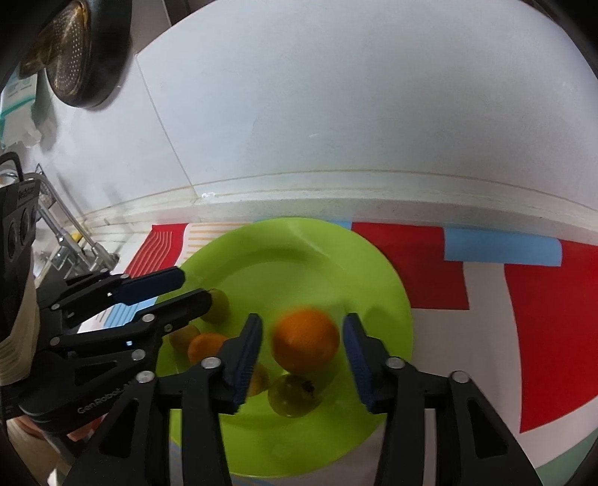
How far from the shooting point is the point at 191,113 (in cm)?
17.2

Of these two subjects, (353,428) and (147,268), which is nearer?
(353,428)

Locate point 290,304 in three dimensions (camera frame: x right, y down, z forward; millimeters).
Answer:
(-9, 36, 177)

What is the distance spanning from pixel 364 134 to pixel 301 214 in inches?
3.82

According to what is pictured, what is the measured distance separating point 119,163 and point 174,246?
0.549ft

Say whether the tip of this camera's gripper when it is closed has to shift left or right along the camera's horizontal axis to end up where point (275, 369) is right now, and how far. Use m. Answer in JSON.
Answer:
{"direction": "left", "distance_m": 0.020}

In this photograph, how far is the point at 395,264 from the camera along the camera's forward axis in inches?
7.05

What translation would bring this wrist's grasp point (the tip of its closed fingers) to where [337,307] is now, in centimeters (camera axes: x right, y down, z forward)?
(2.4, 0.0, 3.5)

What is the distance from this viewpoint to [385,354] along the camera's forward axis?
78mm

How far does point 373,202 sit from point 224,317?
0.16m

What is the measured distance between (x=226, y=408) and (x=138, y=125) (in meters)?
0.29

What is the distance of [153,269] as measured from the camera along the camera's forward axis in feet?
0.82

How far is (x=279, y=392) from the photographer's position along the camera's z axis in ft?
0.37

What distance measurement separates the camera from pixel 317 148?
0.590 feet

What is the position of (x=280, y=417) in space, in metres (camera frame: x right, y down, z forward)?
(-0.013, 0.100, 0.118)

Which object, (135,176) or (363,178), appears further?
(135,176)

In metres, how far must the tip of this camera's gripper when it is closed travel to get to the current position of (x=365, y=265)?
0.07

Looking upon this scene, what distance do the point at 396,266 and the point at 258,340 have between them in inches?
5.13

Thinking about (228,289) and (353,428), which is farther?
(228,289)

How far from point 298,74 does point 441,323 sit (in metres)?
0.21

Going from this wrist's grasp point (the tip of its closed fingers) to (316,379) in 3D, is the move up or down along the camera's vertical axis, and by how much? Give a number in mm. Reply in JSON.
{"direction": "down", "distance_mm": 42}

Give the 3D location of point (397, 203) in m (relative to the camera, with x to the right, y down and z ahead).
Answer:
(0.081, -0.046, 0.182)

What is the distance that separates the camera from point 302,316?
103 millimetres

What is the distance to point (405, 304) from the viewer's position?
0.14 metres

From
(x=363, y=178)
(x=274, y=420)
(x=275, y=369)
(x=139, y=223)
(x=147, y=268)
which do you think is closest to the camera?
(x=274, y=420)

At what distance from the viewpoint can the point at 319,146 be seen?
17.8 centimetres

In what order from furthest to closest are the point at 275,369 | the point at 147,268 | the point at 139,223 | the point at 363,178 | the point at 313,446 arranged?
the point at 139,223, the point at 147,268, the point at 363,178, the point at 275,369, the point at 313,446
